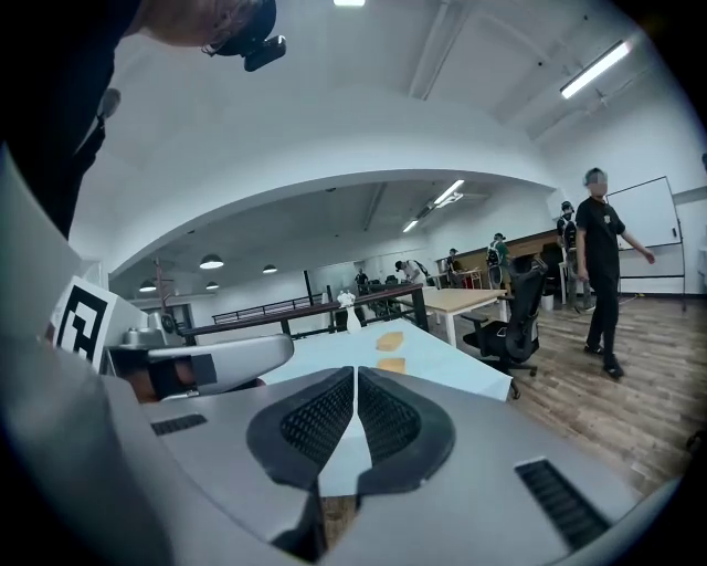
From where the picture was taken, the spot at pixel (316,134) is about five feet away.
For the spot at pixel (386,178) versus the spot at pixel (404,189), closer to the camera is the spot at pixel (386,178).
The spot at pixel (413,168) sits five feet from the camera.
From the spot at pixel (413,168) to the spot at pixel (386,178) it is one foot.
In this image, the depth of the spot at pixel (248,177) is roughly four feet.
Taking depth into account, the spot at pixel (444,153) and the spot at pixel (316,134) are five feet apart.
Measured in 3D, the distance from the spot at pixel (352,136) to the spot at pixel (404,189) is ten feet.
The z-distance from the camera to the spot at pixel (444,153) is five feet.
